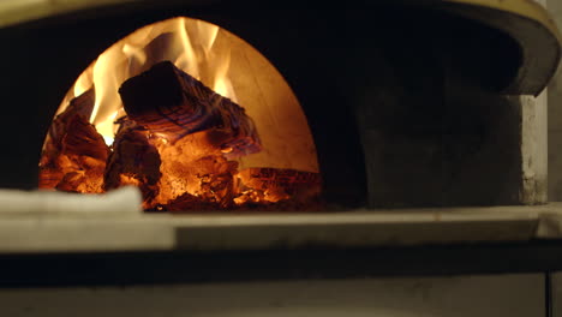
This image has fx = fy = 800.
would the wood log @ (187,109) be more than 0.81 feet across
(Y/N) Answer: N
What depth would a depth sensor at the camera report for the wood log @ (187,109)? I need it in feet. Round it. Answer: 4
